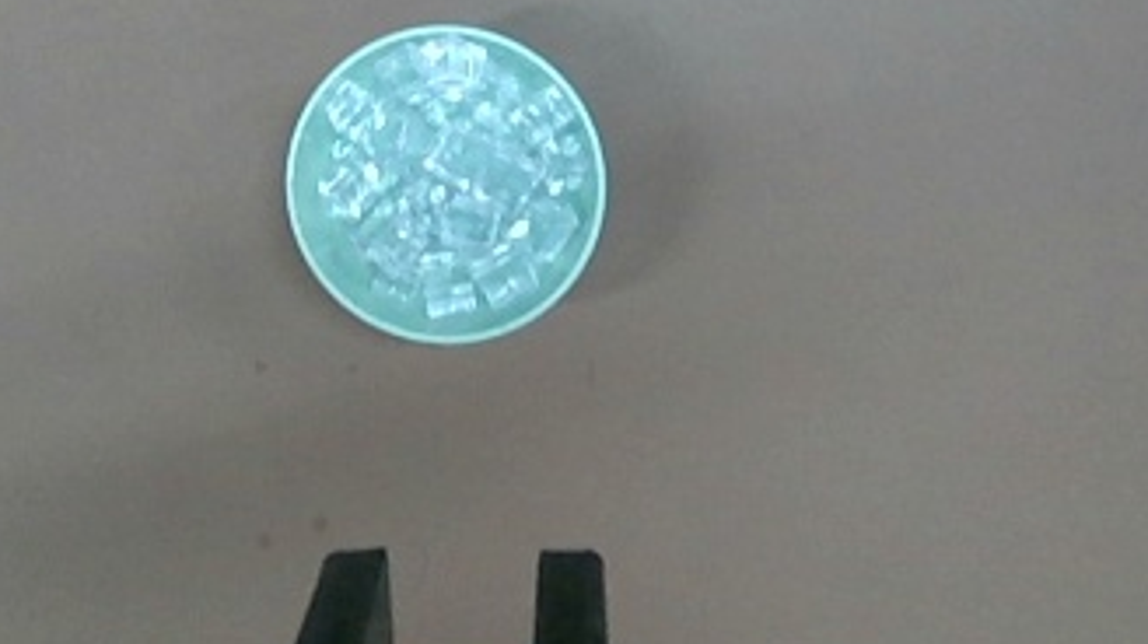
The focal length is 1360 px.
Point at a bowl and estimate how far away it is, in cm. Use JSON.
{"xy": [449, 183], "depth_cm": 58.3}
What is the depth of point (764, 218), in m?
0.61
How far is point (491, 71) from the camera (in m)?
0.57
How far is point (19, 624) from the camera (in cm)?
64.7
